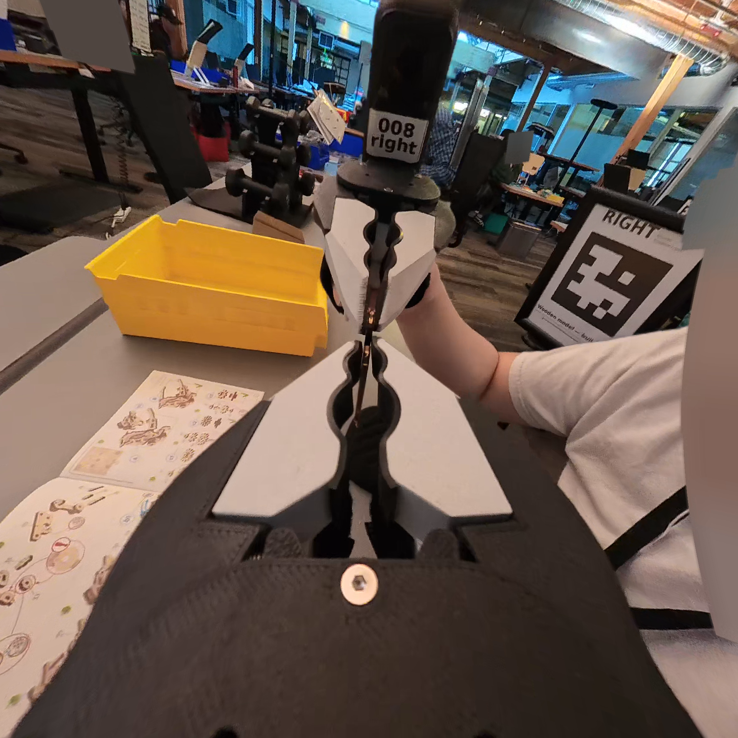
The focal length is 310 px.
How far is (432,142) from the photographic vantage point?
1.57m

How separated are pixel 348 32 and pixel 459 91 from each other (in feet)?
8.15

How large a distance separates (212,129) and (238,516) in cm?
504.5

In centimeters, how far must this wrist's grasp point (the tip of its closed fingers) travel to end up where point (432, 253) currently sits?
6.3

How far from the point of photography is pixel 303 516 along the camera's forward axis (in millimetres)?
68

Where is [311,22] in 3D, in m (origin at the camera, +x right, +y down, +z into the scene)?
(-0.923, -5.538, 4.943)

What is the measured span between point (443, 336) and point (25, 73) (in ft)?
8.33

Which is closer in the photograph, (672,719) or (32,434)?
(672,719)

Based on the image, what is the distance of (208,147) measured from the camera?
3667 millimetres

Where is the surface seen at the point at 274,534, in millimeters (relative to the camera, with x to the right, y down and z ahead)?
(-18, 32, 60)

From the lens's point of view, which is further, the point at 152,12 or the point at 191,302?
the point at 152,12

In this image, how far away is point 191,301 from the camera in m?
0.40

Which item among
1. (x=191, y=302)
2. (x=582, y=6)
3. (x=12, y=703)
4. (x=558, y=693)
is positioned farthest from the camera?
(x=582, y=6)

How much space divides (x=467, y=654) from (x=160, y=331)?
1.659 ft

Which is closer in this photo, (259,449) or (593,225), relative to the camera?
(259,449)

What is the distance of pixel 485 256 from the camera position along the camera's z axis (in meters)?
3.79

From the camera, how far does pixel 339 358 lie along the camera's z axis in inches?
4.57

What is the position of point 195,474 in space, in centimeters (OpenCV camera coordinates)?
(-4.1, 2.5, 7.3)

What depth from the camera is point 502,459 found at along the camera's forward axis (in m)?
0.08

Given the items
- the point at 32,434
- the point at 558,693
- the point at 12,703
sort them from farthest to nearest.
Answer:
the point at 32,434 > the point at 12,703 > the point at 558,693

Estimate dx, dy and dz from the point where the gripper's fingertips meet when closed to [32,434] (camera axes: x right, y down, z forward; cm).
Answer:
(-33.1, 7.9, 15.2)

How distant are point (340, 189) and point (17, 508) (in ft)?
1.14

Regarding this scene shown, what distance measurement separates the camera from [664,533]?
0.815ft

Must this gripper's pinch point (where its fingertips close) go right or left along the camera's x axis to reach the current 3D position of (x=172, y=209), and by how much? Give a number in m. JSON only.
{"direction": "left", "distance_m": 0.545}

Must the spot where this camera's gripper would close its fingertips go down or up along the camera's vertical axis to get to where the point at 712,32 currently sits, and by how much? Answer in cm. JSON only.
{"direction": "up", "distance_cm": 422.9}

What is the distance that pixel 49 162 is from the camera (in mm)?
2610

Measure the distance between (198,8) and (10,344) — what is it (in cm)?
681.8
